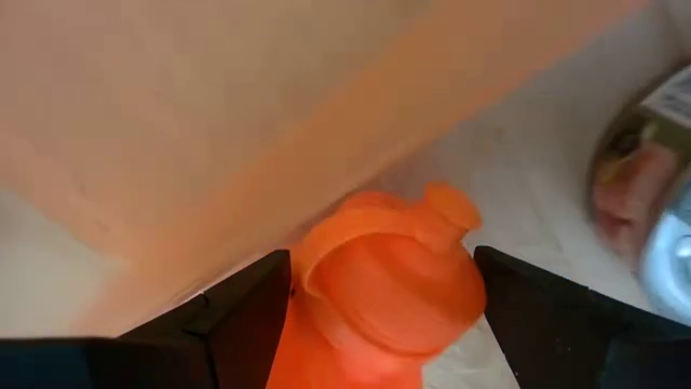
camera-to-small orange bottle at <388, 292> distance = 93 mm.
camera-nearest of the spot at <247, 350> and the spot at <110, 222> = The spot at <247, 350>.
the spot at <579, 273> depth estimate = 137 mm.
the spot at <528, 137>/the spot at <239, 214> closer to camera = The spot at <528, 137>.
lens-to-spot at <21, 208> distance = 146 mm.
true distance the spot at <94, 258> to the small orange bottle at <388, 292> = 141 mm.
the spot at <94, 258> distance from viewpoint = 157 mm.
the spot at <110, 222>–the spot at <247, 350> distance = 107 mm.
